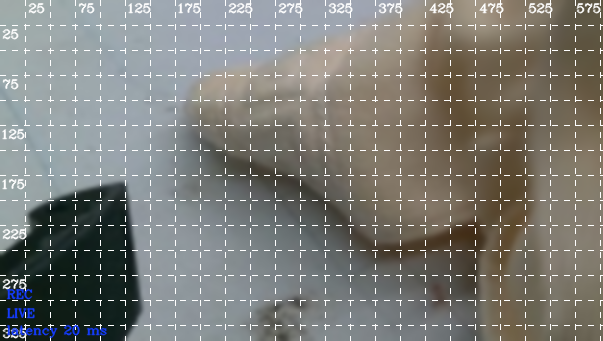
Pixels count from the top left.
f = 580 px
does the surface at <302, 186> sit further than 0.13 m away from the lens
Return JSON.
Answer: {"estimate": true}
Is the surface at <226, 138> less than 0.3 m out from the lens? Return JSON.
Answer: {"estimate": true}
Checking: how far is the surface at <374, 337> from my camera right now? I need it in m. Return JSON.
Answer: {"estimate_m": 0.189}
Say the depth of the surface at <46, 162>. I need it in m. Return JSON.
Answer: {"estimate_m": 0.253}
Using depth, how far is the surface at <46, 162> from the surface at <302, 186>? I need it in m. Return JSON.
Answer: {"estimate_m": 0.110}
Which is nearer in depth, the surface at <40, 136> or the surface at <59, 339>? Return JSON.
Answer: {"estimate": "surface at <59, 339>"}
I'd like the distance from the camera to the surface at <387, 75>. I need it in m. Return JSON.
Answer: {"estimate_m": 0.200}
